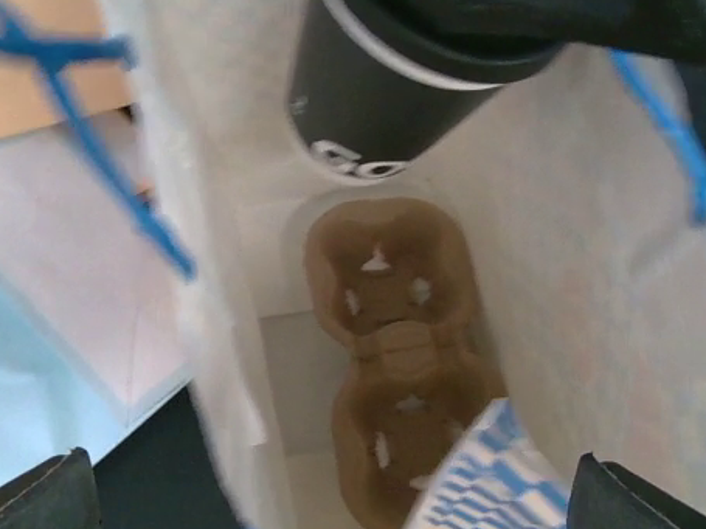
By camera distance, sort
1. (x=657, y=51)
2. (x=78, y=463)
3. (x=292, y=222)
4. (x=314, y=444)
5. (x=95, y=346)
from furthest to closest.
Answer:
(x=292, y=222)
(x=314, y=444)
(x=95, y=346)
(x=657, y=51)
(x=78, y=463)

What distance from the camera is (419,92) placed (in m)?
0.19

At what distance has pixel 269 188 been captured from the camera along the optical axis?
419 millimetres

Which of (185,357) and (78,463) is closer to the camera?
(78,463)

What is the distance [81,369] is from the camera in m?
0.35

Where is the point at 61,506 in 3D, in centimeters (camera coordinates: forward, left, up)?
(8.1, 4.0, -3.3)

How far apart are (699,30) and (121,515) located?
0.39 metres

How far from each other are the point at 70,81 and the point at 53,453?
0.24 metres

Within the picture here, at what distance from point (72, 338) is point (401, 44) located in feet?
0.91

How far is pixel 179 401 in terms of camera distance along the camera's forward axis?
0.41m

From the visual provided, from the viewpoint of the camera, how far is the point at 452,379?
1.161 ft

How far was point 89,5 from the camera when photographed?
0.39 meters

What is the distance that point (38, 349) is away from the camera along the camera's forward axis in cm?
37.4

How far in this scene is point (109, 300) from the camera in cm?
37.8

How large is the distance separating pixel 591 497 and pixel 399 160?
179 mm

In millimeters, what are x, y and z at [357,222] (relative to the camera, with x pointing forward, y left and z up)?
(387, -3, 26)

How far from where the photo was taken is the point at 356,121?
221mm

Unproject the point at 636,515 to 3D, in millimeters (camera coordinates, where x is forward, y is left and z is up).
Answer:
(75, -35, -31)

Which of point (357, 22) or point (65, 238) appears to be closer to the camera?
point (357, 22)

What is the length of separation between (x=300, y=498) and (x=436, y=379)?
0.367ft

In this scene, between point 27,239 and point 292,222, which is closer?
point 27,239

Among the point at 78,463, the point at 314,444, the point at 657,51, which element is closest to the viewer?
the point at 78,463

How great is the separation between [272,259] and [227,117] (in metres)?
0.12
